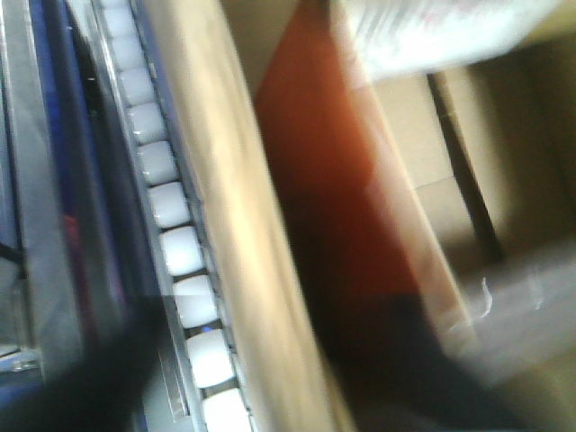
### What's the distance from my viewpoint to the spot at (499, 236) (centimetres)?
roughly 29.2 centimetres

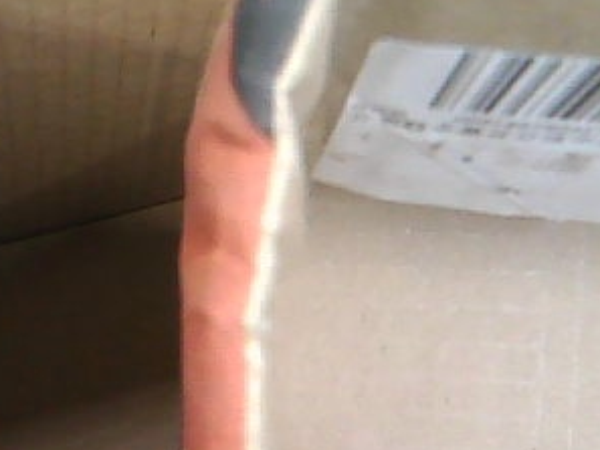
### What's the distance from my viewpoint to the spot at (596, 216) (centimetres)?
roughly 21.2 centimetres

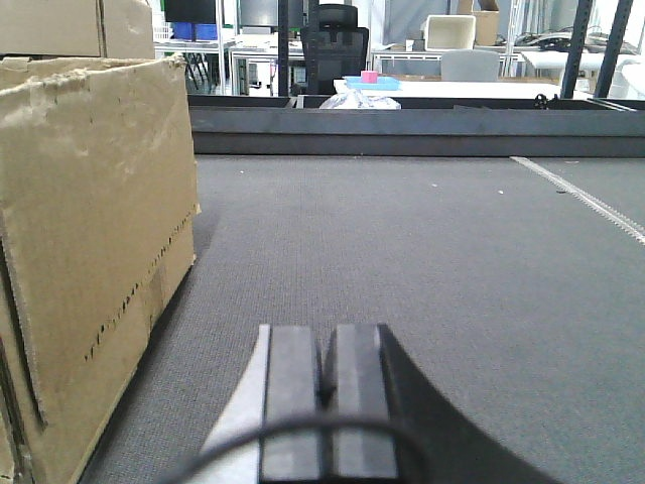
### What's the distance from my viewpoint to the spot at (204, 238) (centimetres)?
roughly 59.5 centimetres

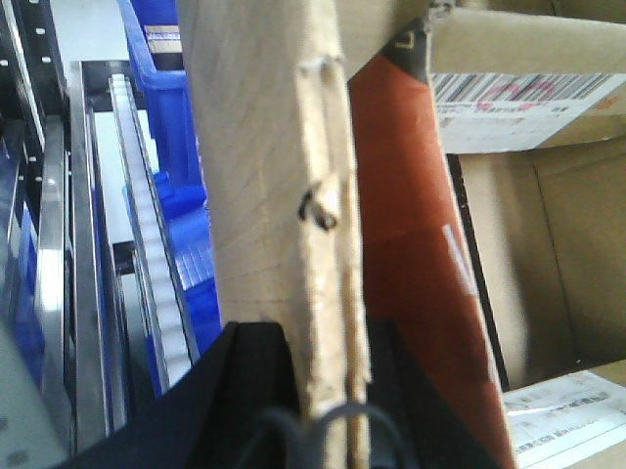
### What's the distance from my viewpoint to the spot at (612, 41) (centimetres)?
roughly 17.3 centimetres

